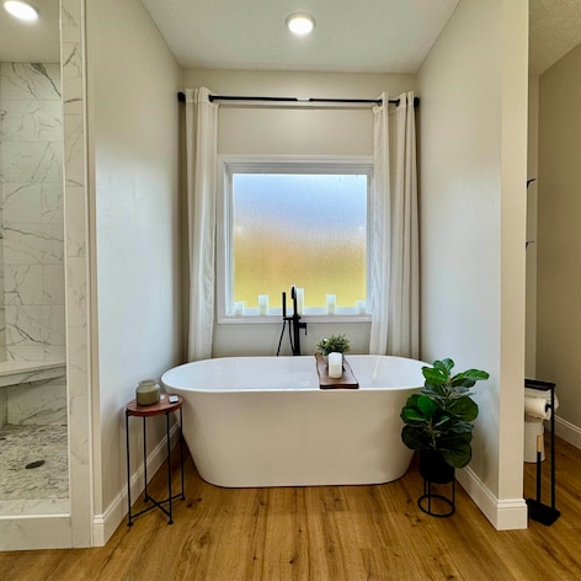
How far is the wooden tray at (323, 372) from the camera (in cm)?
224.0
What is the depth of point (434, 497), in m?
1.988
